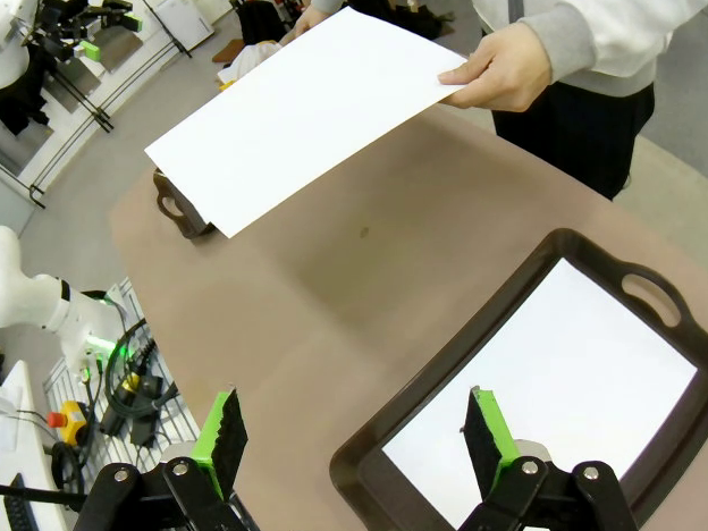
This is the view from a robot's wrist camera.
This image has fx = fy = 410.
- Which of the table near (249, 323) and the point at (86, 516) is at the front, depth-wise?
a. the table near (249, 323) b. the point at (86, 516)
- b
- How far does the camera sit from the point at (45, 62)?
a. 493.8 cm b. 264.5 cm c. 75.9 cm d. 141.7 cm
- b
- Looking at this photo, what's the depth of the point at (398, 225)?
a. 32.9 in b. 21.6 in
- b
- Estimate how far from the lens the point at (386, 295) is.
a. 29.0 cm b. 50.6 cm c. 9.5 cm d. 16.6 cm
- b
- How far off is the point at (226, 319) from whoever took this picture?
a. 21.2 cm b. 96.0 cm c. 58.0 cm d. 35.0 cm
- c
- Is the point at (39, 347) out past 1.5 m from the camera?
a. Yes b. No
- a
